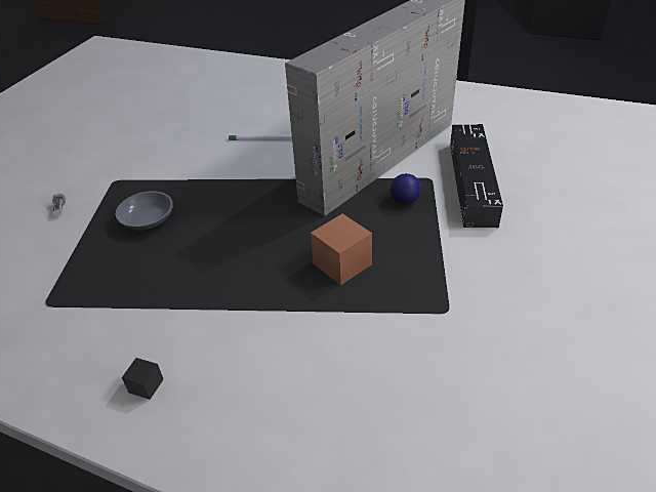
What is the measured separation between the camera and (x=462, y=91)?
3.507 ft

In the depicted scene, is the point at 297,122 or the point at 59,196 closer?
the point at 297,122

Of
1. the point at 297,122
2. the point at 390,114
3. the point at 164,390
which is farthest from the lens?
the point at 390,114

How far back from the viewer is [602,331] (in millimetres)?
649

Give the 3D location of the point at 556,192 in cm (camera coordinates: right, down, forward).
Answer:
(32.0, -7.6, 83.6)

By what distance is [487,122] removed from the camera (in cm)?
98.5

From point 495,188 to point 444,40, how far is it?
9.28 inches

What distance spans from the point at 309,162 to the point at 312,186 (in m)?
0.037

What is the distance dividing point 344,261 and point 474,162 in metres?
0.268

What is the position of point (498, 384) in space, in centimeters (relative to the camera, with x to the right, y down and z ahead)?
(17.3, 14.1, 60.3)

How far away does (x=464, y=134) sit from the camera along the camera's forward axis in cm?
88.9

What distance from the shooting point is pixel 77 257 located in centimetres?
77.4

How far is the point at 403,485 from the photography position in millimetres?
527

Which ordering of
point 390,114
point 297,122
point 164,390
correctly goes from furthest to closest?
1. point 390,114
2. point 297,122
3. point 164,390

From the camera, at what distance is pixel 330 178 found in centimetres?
78.7

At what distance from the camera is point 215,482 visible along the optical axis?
0.535 metres

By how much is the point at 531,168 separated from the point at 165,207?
1.776ft

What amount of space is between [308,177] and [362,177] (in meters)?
0.092

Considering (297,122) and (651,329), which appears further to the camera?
(297,122)

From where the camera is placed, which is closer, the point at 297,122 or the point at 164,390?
the point at 164,390

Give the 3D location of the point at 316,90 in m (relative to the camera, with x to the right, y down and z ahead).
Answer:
(-0.014, -0.183, 0.690)

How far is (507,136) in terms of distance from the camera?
949 mm

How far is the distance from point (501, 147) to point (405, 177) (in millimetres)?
217
